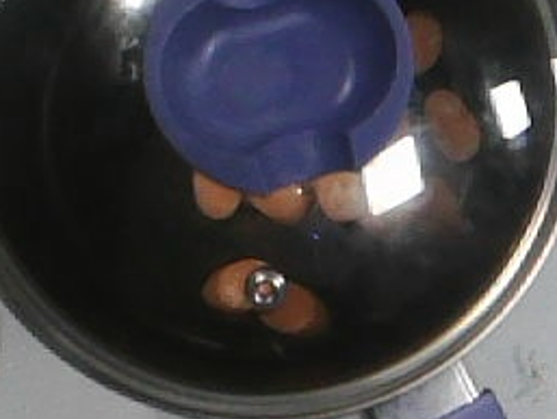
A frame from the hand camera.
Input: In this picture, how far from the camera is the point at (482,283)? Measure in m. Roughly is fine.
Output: 0.29
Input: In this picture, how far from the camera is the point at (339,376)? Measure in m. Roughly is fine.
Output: 0.28
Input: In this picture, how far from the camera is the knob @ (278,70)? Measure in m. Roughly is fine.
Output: 0.24
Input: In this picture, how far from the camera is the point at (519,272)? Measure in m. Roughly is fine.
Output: 0.29
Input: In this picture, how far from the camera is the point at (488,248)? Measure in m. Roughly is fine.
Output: 0.29
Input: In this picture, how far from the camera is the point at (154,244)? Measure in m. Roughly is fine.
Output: 0.28
